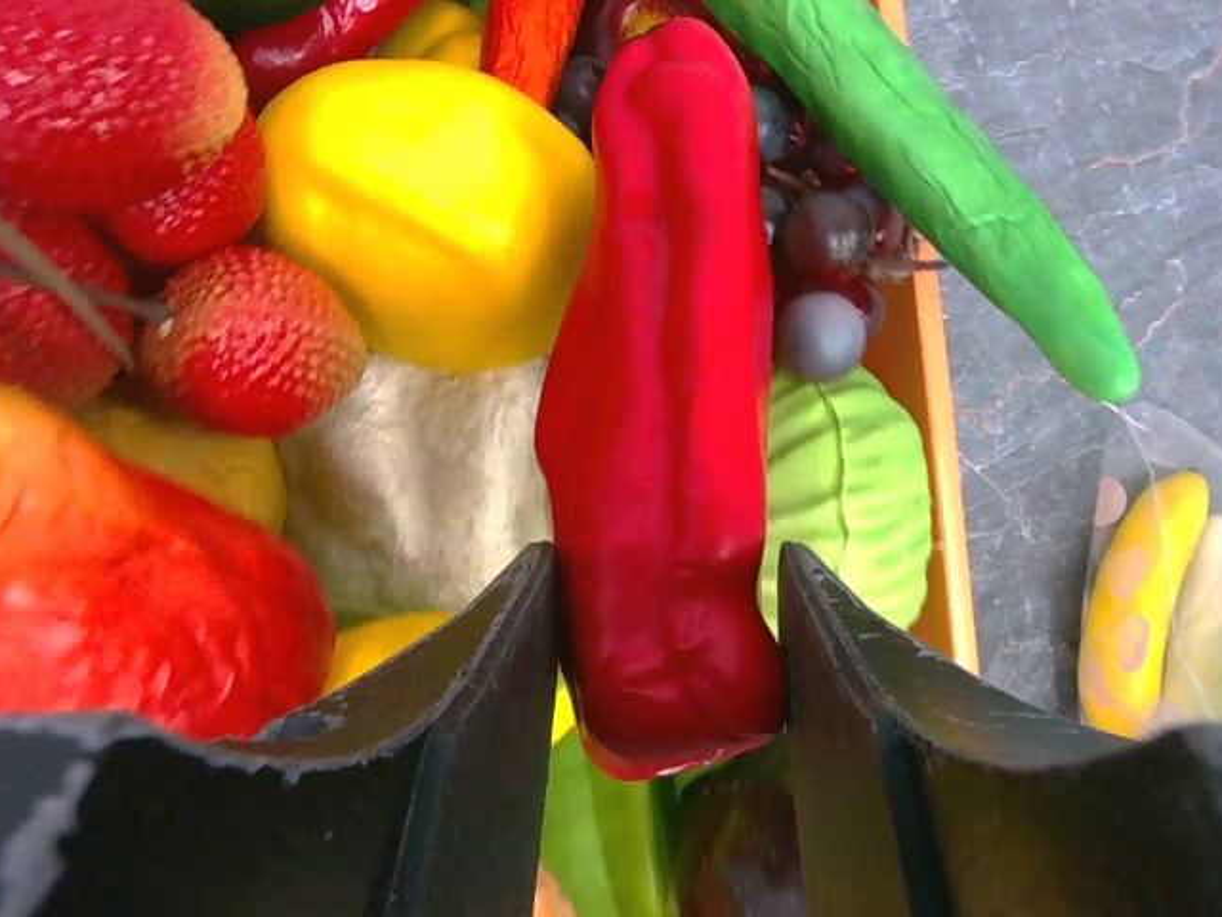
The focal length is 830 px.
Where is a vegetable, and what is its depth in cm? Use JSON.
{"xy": [648, 434], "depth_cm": 13.7}
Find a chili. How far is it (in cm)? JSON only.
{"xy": [272, 46], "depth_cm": 20.1}
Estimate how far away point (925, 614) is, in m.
0.223
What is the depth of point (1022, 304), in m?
0.169
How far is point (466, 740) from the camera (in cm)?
7.5
